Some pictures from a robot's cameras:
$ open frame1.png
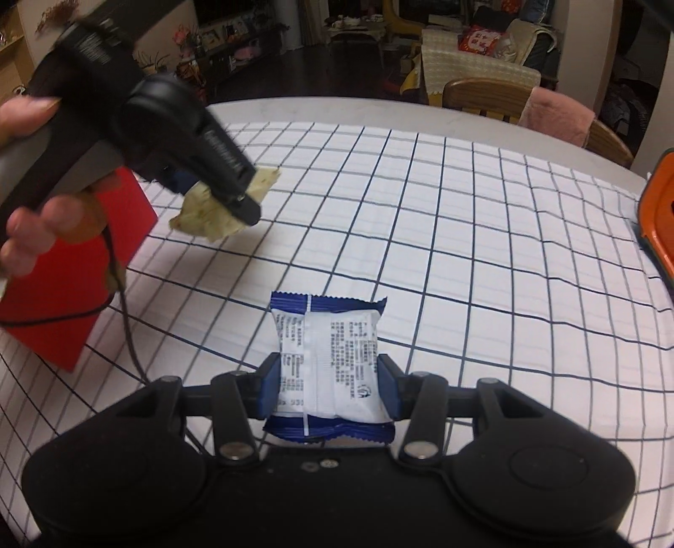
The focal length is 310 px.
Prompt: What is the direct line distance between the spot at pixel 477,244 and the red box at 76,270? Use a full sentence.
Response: A string stretched from the spot at pixel 477,244 to the red box at 76,270 would measure 15 inches.

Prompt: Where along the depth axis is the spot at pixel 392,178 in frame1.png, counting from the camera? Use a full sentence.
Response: The distance from the camera to the spot at pixel 392,178 in frame1.png comes out to 13 inches.

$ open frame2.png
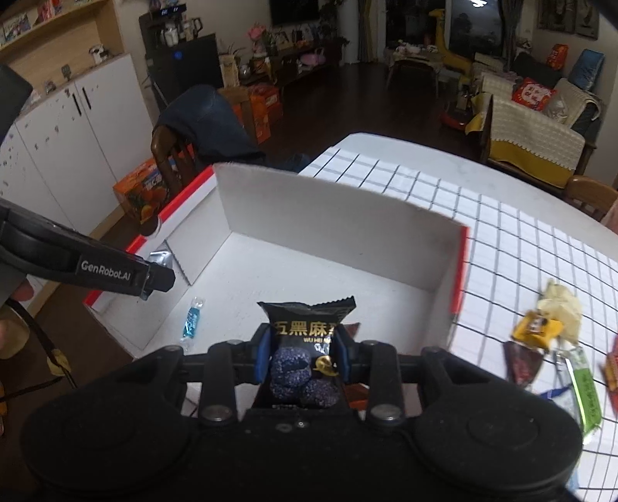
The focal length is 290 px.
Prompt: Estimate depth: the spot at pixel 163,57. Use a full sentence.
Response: The spot at pixel 163,57 lies at roughly 58 inches from the camera.

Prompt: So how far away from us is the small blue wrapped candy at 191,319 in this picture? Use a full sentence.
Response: The small blue wrapped candy at 191,319 appears at a camera distance of 12 inches.

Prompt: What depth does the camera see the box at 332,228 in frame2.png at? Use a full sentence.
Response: The camera sees the box at 332,228 in frame2.png at a depth of 12 inches.

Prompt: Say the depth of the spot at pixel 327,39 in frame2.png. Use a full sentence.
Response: The camera sees the spot at pixel 327,39 in frame2.png at a depth of 124 inches.

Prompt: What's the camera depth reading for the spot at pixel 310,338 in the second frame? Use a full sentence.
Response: The spot at pixel 310,338 in the second frame sits 5 inches from the camera.

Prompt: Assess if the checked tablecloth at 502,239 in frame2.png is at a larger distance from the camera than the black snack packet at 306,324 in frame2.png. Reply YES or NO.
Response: YES

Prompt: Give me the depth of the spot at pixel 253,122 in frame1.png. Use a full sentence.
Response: Relative to the camera, the spot at pixel 253,122 in frame1.png sits at a depth of 18 inches.

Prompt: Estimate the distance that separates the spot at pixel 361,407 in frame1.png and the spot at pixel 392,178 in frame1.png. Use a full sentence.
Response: As the crow flies, the spot at pixel 361,407 in frame1.png to the spot at pixel 392,178 in frame1.png is 11 inches.

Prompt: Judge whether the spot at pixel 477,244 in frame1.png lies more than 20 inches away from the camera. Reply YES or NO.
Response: NO

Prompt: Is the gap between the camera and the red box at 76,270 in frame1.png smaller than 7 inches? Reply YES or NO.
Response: NO

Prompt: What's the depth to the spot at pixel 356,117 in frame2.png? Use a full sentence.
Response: The picture puts the spot at pixel 356,117 in frame2.png at a depth of 87 inches.

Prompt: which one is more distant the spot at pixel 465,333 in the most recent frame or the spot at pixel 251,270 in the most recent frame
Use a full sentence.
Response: Of the spot at pixel 465,333 in the most recent frame and the spot at pixel 251,270 in the most recent frame, the camera is farther from the spot at pixel 251,270 in the most recent frame.

